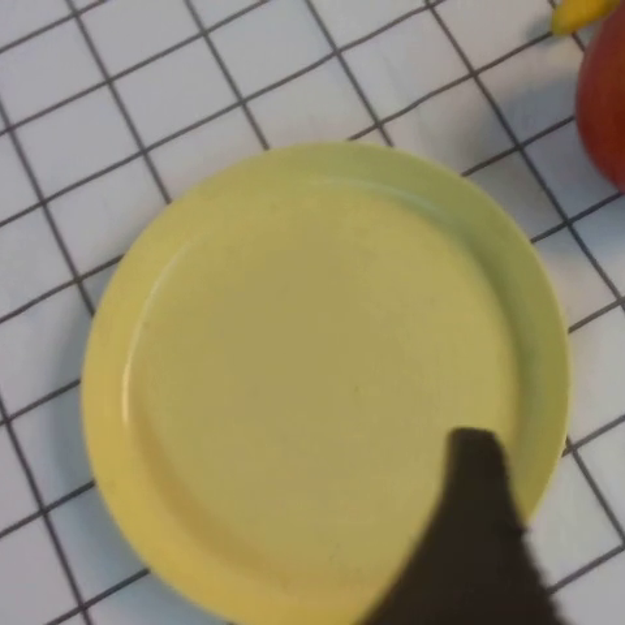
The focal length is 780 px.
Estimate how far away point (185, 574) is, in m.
0.29
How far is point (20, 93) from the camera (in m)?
0.36
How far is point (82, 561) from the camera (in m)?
0.31
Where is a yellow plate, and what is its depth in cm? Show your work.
Location: (336, 305)
Endpoints: (110, 506), (530, 248)
Apparent span = sqrt((530 - 110)^2 + (506 - 248)^2) = 493 px
Real span: about 18.8 cm
Depth = focal length * real span / apparent span = 780 * 18.8 / 493 = 29.7 cm
